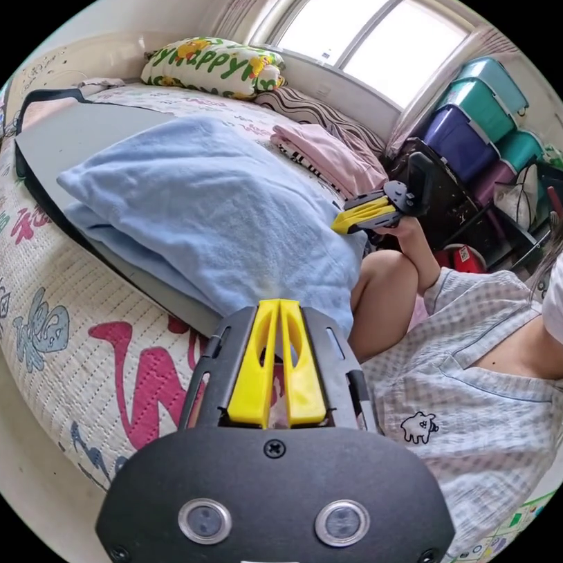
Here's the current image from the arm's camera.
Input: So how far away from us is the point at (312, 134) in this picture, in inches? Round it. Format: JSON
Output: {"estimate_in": 22}
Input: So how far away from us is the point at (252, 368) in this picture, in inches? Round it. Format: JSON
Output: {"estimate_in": 3}
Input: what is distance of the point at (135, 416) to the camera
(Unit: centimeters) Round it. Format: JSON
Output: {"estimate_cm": 9}
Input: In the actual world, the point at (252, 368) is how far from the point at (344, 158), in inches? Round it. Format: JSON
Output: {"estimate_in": 26}
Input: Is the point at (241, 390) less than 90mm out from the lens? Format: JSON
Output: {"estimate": true}
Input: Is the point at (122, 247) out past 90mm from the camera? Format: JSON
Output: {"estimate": true}
